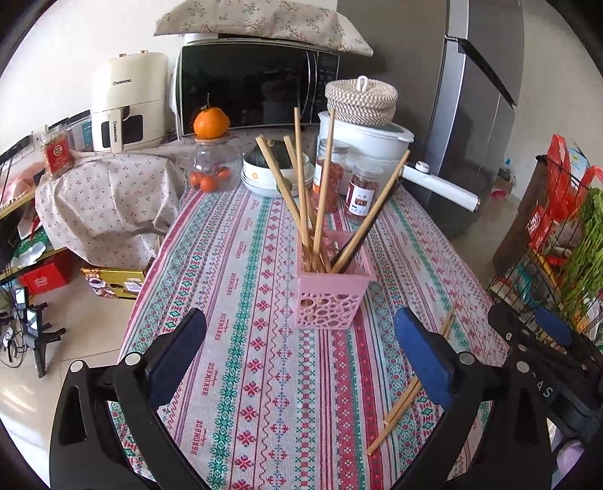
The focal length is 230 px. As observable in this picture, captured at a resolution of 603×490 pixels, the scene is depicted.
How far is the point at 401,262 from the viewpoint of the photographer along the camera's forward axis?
0.387m

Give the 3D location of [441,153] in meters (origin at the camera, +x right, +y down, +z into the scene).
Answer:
(0.400, -0.264, 0.537)

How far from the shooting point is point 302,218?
24.3 cm

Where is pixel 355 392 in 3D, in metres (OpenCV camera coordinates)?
(0.059, 0.161, 0.213)

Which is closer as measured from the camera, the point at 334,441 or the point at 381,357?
the point at 334,441

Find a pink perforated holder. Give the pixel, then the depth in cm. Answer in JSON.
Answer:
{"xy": [330, 298], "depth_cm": 23.6}

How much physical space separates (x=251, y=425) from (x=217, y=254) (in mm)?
260

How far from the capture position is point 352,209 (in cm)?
44.9

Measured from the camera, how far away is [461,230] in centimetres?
105.3

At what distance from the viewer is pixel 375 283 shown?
34.6cm

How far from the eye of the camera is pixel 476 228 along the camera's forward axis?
3.893 feet

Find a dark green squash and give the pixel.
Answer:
(280, 153)

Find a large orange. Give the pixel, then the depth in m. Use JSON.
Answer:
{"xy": [211, 123], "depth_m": 0.415}

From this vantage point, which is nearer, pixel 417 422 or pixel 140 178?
pixel 417 422

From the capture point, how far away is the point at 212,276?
1.074 ft

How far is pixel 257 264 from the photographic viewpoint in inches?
14.01

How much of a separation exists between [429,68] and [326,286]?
695mm

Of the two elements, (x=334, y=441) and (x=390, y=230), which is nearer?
(x=334, y=441)

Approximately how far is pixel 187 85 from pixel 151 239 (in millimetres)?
445

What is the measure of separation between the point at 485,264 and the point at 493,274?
2.76 inches
